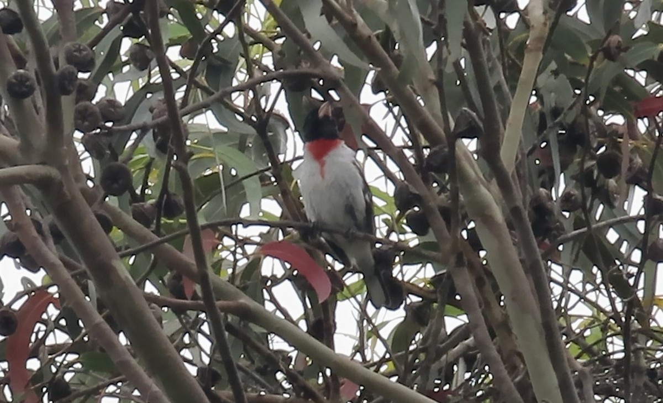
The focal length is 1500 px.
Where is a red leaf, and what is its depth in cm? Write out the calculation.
Location: (300, 265)
Edges: (269, 242), (331, 289)
Size in pixels = √((331 - 269)² + (289 - 242)²) = 78 px
Physical size ≈ 5.8 cm
Depth = focal length × physical size / size in pixels = 1500 × 5.8 / 78 = 111.5 cm
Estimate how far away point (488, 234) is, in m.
1.043
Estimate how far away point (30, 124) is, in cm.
96.5
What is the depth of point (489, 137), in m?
0.974
